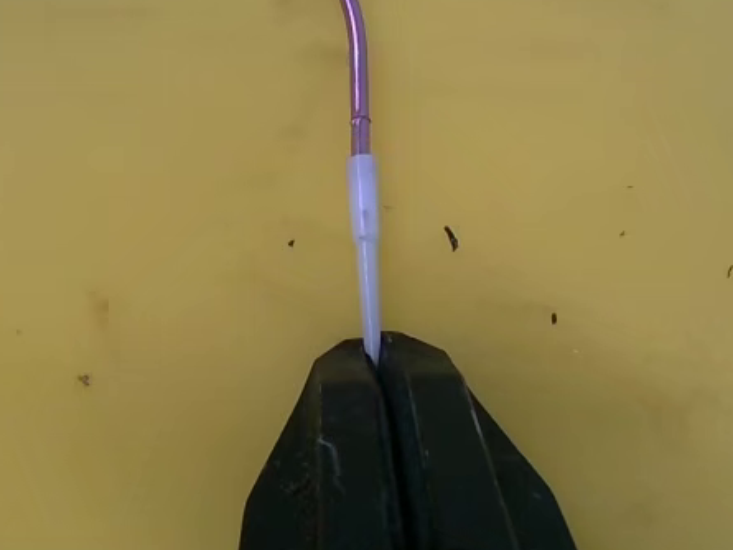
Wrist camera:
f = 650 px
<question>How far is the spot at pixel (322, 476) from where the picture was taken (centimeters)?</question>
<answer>6.5 centimeters from the camera.</answer>
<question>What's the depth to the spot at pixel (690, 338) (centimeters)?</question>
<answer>The camera is 11.5 centimeters from the spot at pixel (690, 338).</answer>
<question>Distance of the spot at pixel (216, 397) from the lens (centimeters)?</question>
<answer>10.3 centimeters, roughly.</answer>
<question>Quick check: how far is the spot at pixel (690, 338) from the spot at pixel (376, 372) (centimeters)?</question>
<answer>Around 6.1 centimeters, point to point.</answer>
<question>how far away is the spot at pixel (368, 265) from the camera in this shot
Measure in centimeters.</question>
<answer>It's 11.0 centimeters away.</answer>
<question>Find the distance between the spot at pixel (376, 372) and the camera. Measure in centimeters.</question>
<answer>I'd say 8.8 centimeters.</answer>
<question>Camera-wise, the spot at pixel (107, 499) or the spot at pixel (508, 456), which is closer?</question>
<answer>The spot at pixel (508, 456) is in front.</answer>
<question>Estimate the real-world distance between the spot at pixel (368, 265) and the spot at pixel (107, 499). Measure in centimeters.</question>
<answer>That's roughly 5.6 centimeters.</answer>
